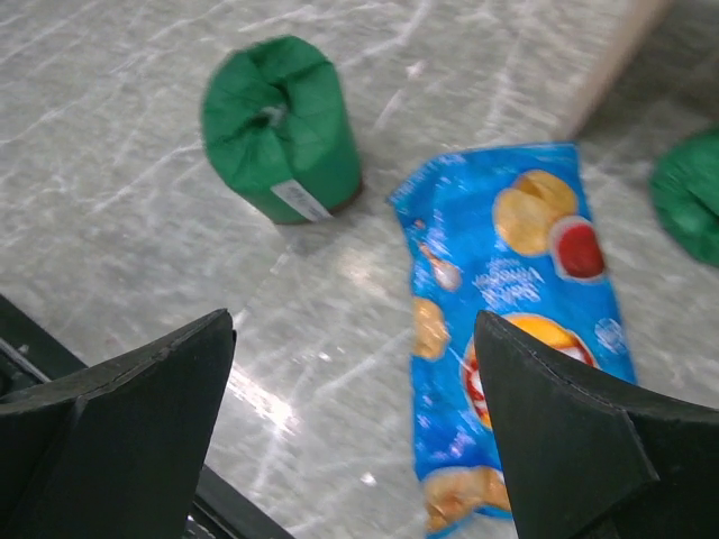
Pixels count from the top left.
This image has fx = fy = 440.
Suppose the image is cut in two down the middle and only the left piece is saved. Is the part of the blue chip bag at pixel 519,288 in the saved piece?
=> no
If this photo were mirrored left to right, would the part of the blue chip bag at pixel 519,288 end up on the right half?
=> no
